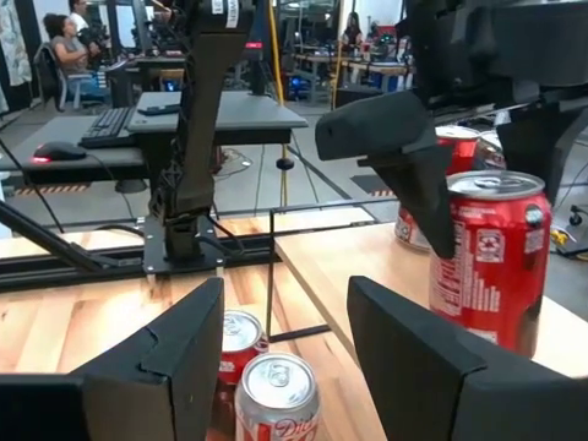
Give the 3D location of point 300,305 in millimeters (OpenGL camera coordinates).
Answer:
(8, -121, -570)

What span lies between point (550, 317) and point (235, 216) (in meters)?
2.344

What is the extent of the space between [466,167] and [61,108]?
5038mm

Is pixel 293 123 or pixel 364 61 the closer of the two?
pixel 293 123

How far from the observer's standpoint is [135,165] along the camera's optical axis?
3.079 ft

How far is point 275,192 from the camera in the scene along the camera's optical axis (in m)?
2.972

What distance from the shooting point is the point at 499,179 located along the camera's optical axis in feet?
0.823

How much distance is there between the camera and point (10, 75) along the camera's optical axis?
14.271 feet

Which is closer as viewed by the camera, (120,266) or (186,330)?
(186,330)

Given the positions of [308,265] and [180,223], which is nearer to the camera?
[308,265]

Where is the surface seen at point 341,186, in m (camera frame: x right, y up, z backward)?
(0.372, 0.272, -3.280)

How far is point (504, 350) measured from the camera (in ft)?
0.226

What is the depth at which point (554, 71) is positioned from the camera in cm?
19.7

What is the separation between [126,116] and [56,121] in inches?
8.96

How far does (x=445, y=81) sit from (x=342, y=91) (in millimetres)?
4384

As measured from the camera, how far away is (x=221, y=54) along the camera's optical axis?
1.453ft

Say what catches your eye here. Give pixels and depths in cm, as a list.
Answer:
- Diet Coke can (275,392): 28.4 cm
- board (341,265): 39.9 cm

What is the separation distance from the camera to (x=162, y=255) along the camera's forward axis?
0.621 meters
